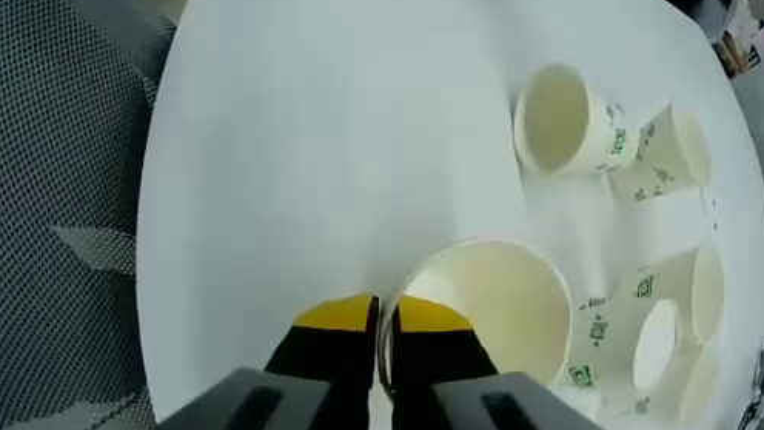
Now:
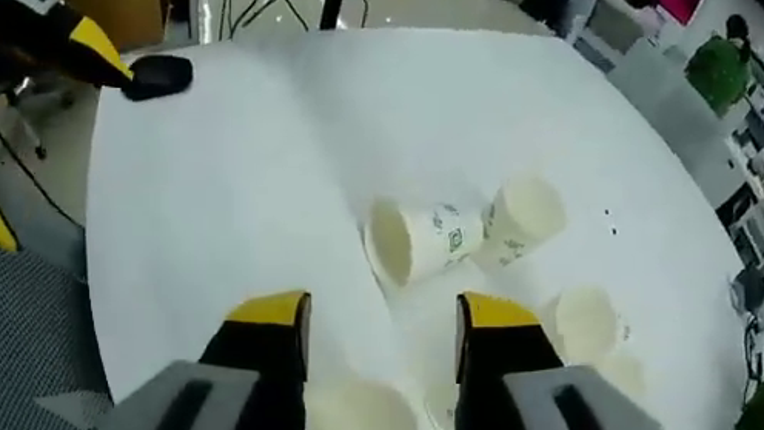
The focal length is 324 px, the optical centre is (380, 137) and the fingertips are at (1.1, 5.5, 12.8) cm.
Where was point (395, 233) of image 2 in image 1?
[566, 105]
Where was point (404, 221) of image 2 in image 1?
[584, 90]
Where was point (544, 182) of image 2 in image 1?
[699, 128]
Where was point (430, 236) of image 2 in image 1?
[603, 122]
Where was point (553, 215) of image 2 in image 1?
[703, 164]
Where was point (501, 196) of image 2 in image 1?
[667, 116]
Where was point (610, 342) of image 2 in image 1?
[715, 326]
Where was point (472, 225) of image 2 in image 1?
[633, 135]
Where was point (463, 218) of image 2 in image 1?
[628, 122]
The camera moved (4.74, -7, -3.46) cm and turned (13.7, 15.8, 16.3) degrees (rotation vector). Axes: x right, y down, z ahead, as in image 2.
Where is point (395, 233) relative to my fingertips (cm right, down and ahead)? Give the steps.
Same point in image 1: (566, 105)
Lens distortion: too large to triangulate
Estimated depth ≈ 24.0 cm
Right of the camera ≈ 1.1 cm
Down from the camera ≈ 7.3 cm
From the fingertips = (right, down, depth) - fingertips = (1.1, 7.3, 24.0) - (1.1, 5.5, 12.8) = (0.0, 1.8, 11.2) cm
Between the fingers? no
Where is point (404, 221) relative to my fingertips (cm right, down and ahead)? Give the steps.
Same point in image 1: (584, 90)
Lens distortion: too large to triangulate
Estimated depth ≈ 22.5 cm
Right of the camera ≈ 1.7 cm
Down from the camera ≈ 6.0 cm
From the fingertips = (right, down, depth) - fingertips = (1.7, 6.0, 22.5) - (1.1, 5.5, 12.8) = (0.6, 0.5, 9.7) cm
Between the fingers? no
